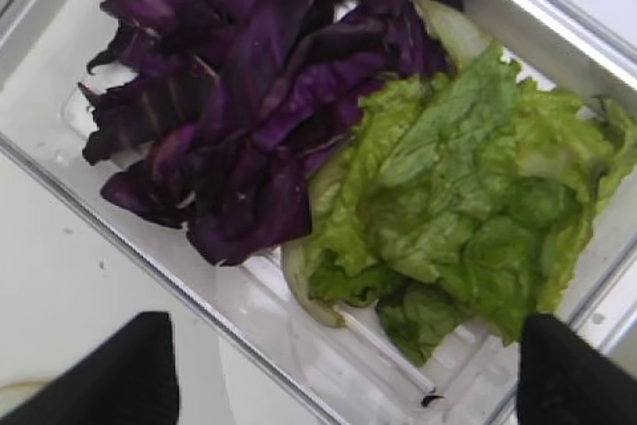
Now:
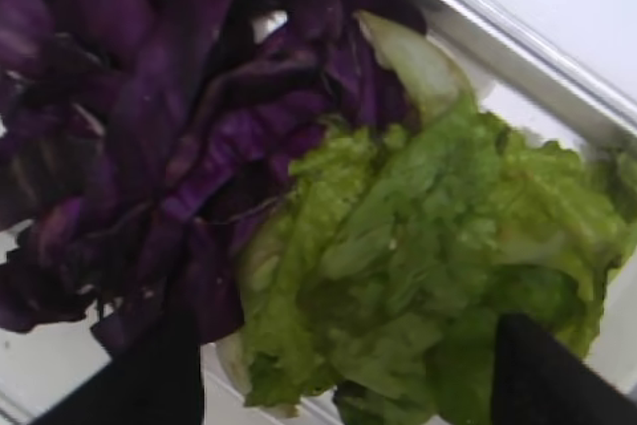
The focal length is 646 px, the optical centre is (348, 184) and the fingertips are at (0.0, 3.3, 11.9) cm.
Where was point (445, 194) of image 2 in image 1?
[477, 118]
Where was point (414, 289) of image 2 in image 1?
[451, 194]
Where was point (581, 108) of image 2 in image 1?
[581, 62]
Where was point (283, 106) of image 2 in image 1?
[353, 63]
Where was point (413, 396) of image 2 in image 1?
[448, 280]
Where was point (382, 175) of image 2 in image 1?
[430, 105]
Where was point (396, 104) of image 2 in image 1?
[438, 65]
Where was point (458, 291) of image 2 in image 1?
[485, 196]
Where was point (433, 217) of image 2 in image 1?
[468, 135]
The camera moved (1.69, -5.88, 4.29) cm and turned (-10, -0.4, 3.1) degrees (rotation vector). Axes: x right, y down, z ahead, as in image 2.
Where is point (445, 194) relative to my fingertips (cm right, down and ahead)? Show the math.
In image 1: (477, 118)
Lens distortion: small
With the camera's turn undone = (477, 118) rotated by (10, 0.4, -3.1) degrees = (479, -7)
Disparity in y = -7 - 194 = -201 px
Pixels from centre = -7 - 184 = -191 px
Depth = (focal length * move down - pixels from centre * move ahead) / disparity = (646 * (-5.88) - (-191) * 4.29) / (-201) = (-3798.48 - (-819.39)) / (-201) = -2979.09 / (-201) = 14.8 cm
Right of the camera = (x - centre x) * depth / focal length = (445 - 348) * 14.8 / 646 = 2.2 cm
Down from the camera = (y - centre y) * depth / focal length = (194 - 184) * 14.8 / 646 = 0.2 cm
Offset = (right, down, depth) - fingertips = (2.2, 0.2, 14.8) - (0.0, 3.3, 11.9) = (2.2, -3.1, 2.9) cm
Between the fingers? no
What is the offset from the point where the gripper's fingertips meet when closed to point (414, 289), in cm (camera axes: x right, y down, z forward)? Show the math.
In image 1: (451, 194)
Lens distortion: small
With the camera's turn undone = (451, 194) rotated by (10, 0.4, -3.1) degrees = (454, 75)
Disparity in y = 75 - 289 = -214 px
Pixels from centre = 75 - 184 = -109 px
Depth = (focal length * move down - pixels from centre * move ahead) / disparity = (646 * (-5.88) - (-109) * 4.29) / (-214) = (-3798.48 - (-467.61)) / (-214) = -3330.87 / (-214) = 15.6 cm
Right of the camera = (x - centre x) * depth / focal length = (414 - 348) * 15.6 / 646 = 1.6 cm
Down from the camera = (y - centre y) * depth / focal length = (289 - 184) * 15.6 / 646 = 2.5 cm
Offset = (right, down, depth) - fingertips = (1.6, 2.5, 15.6) - (0.0, 3.3, 11.9) = (1.6, -0.8, 3.7) cm
Between the fingers? no
